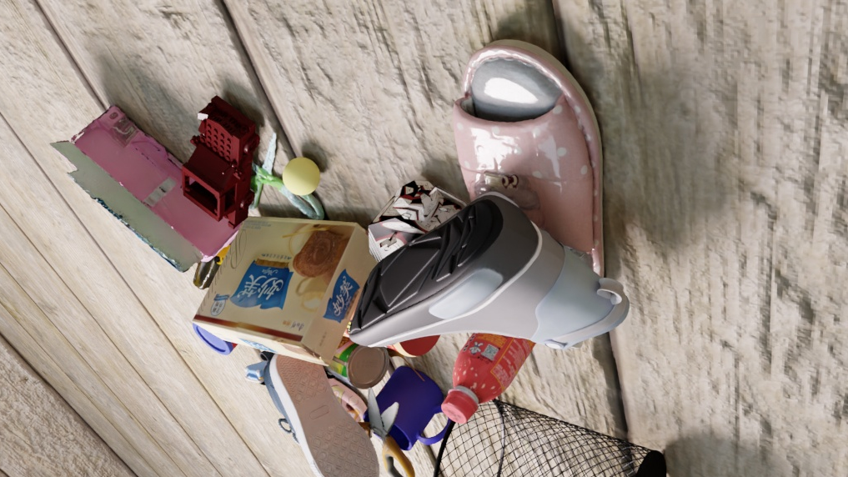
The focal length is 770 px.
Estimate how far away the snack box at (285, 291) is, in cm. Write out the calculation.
Endpoints: (319, 220), (262, 350)
Real span ≈ 16.5 cm
Apparent span = √((319 - 262)² + (350 - 220)²) = 142 px
Distance from the camera = focal length · real span / apparent span = 770 · 16.5 / 142 = 89.5 cm
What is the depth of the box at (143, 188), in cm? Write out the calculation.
Endpoints: (80, 131), (219, 250)
Real span ≈ 22.9 cm
Apparent span = √((219 - 80)² + (250 - 131)²) = 183 px
Distance from the camera = focal length · real span / apparent span = 770 · 22.9 / 183 = 96.4 cm
